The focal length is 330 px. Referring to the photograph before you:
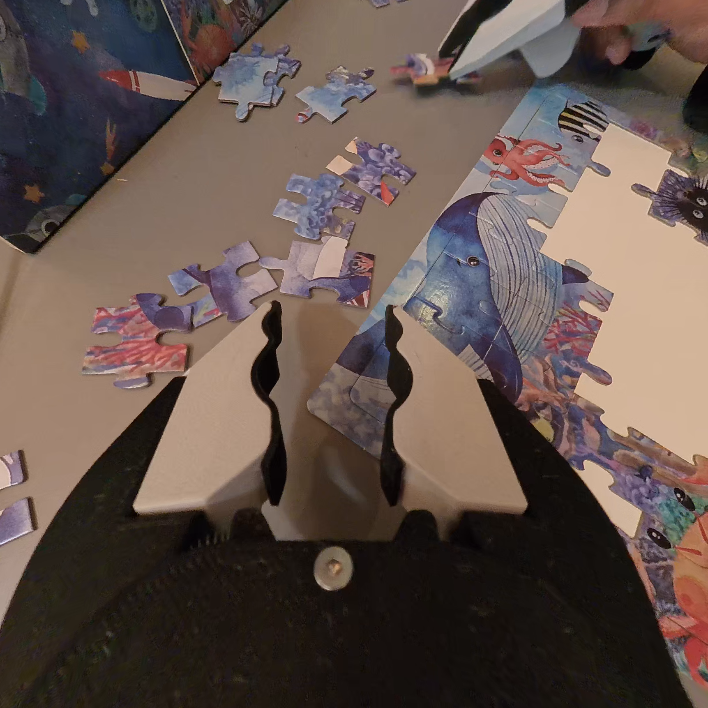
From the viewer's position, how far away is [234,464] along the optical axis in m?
0.069

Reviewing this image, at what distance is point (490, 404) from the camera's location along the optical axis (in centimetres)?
8.8

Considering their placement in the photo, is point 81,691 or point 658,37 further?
point 658,37

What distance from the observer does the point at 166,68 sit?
18.6cm

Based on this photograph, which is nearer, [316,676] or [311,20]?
[316,676]

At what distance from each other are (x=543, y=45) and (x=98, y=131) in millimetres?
272

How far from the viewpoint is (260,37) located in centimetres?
23.1

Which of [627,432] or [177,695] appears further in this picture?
[627,432]

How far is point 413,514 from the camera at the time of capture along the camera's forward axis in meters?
0.063

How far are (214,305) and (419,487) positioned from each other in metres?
0.139

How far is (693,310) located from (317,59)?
0.958ft

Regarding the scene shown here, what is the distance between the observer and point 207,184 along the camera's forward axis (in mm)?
189

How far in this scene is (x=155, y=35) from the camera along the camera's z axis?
0.174 m

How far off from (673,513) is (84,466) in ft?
0.864

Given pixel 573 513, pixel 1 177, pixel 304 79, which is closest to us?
pixel 573 513

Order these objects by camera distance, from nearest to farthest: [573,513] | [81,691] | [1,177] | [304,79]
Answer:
[81,691] → [573,513] → [1,177] → [304,79]

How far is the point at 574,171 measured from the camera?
22.2cm

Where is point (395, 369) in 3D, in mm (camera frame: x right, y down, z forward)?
(13, 5, 109)

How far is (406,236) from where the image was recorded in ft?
0.634

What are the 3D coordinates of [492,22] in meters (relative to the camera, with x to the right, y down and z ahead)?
(0.083, -0.201, 0.196)

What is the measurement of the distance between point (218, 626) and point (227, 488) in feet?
0.077

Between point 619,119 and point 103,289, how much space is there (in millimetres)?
357

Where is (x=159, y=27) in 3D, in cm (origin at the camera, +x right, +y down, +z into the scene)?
(-11.0, -18.4, 17.4)
